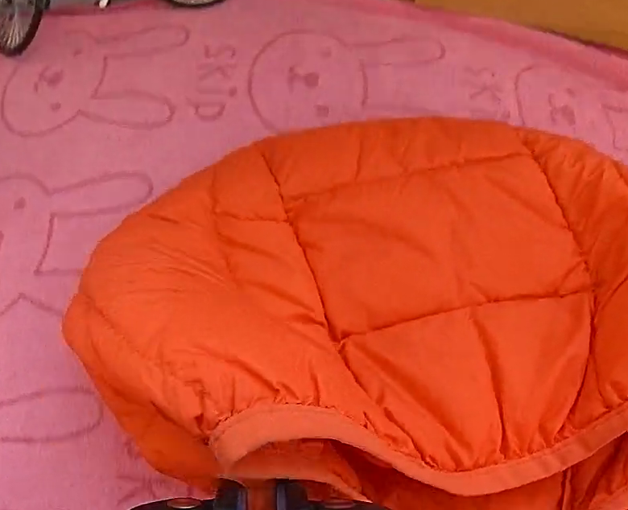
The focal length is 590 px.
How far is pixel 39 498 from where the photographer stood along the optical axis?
19.1 centimetres

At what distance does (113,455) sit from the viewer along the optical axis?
0.200 meters

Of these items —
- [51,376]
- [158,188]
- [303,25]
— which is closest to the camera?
[51,376]

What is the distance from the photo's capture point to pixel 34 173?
261 mm

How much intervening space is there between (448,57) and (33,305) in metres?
0.239

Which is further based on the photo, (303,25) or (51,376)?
(303,25)

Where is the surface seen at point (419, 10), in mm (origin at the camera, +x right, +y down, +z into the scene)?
(61, -139, 315)

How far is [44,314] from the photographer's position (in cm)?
22.7

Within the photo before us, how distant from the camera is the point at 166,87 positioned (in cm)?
28.8

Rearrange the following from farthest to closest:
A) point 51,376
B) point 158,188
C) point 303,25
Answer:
point 303,25 → point 158,188 → point 51,376

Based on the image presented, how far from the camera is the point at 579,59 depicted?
307mm

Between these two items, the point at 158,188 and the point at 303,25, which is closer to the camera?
the point at 158,188

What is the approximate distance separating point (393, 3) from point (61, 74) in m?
0.187

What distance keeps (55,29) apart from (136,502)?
0.873 ft

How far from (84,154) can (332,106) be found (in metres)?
0.120

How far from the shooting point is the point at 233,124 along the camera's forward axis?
27.7 cm

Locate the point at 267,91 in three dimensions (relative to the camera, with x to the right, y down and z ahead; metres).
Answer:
(-0.022, -0.081, 0.288)

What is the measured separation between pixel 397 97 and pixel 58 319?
189 millimetres

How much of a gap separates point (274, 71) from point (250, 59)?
0.050ft

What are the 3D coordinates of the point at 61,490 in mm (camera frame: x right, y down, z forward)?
(-93, 85, 193)

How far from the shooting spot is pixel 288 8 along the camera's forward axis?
1.045ft

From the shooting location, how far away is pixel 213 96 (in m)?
0.285

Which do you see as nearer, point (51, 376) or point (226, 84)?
point (51, 376)
